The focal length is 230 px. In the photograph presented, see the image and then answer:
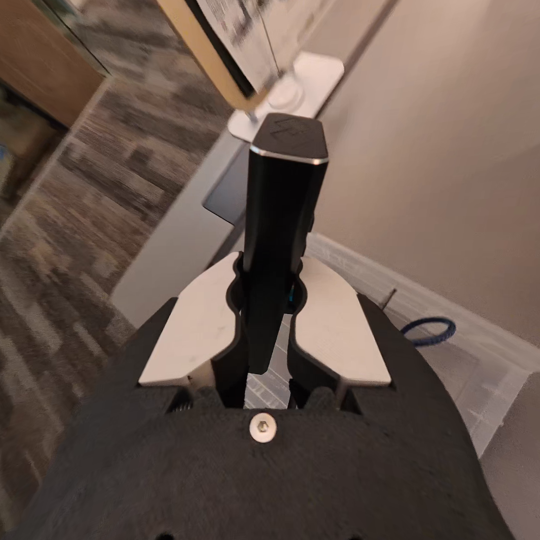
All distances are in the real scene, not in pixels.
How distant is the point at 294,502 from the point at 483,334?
28.5 centimetres

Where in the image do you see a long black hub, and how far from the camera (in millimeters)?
(285, 210), 78 millimeters

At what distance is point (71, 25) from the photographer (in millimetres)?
2440

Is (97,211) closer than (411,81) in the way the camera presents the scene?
No

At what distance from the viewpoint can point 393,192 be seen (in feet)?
1.204

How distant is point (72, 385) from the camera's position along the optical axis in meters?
1.353

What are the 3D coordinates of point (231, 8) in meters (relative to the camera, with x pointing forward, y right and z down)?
(0.253, -0.043, -0.293)

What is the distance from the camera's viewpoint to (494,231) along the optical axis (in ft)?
1.036

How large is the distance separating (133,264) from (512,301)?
63.4 cm

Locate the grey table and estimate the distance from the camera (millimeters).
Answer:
(423, 160), 365 millimeters

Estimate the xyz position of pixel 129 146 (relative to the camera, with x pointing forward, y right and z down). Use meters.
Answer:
(1.704, -1.055, -0.926)

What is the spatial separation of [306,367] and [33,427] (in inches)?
84.17

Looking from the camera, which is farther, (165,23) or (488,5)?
(165,23)

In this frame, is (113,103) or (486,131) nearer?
(486,131)

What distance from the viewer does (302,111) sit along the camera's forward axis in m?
0.449

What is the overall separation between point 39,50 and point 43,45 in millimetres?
50

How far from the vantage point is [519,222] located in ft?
1.016

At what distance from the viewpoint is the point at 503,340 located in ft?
0.713

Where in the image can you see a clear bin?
(462, 384)

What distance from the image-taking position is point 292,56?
0.302m
